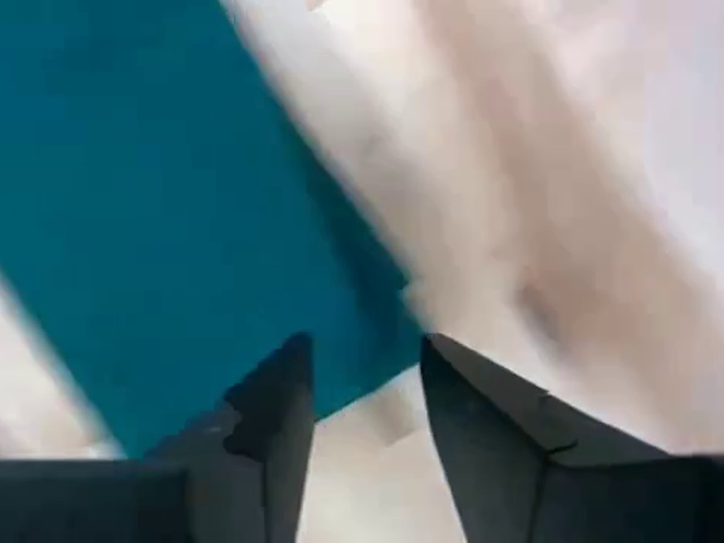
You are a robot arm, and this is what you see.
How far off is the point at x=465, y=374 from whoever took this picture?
Maybe 8.4 cm.
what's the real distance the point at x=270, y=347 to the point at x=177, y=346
Roughly 3.2 cm in a straight line.
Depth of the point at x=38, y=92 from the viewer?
14.9 cm from the camera.
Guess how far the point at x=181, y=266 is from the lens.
15.2 cm.
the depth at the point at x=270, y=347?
15.1 cm, roughly.
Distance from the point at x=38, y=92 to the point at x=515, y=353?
16.9 cm or so.
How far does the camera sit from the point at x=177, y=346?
It's 15.6 cm away.
